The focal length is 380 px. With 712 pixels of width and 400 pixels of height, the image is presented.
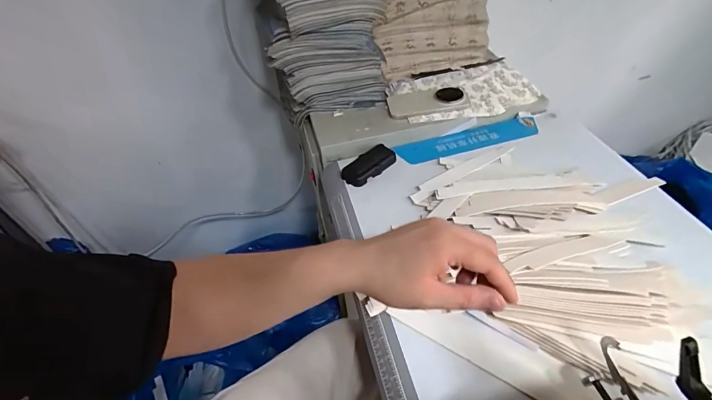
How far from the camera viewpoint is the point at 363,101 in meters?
0.782

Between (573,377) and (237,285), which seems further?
(573,377)

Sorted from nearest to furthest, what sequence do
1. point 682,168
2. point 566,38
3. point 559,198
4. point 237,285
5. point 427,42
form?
1. point 237,285
2. point 559,198
3. point 427,42
4. point 566,38
5. point 682,168

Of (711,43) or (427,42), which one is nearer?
(427,42)

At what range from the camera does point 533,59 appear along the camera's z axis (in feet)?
3.834

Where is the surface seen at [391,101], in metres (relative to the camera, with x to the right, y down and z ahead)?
(0.074, -0.205, 0.779)

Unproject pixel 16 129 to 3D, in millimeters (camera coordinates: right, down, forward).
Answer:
(-772, -161, 853)

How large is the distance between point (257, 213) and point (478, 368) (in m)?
0.854

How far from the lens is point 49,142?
878 millimetres

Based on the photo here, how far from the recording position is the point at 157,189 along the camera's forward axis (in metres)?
1.047

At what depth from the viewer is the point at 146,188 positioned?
1038 millimetres

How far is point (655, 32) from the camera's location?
1178 mm

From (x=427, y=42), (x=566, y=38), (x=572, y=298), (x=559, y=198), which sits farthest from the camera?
(x=566, y=38)

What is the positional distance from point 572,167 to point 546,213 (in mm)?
147

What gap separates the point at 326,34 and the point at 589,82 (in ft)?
3.493

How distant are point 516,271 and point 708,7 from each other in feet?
4.205

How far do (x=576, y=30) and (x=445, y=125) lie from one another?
28.26 inches

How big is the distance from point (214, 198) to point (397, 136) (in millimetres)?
635

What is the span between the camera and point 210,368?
113.1 centimetres

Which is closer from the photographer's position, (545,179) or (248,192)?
(545,179)

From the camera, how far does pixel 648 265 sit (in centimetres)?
49.5

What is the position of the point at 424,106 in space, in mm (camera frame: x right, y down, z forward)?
(138, -189, 754)

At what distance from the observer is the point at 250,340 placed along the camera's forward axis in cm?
101.8
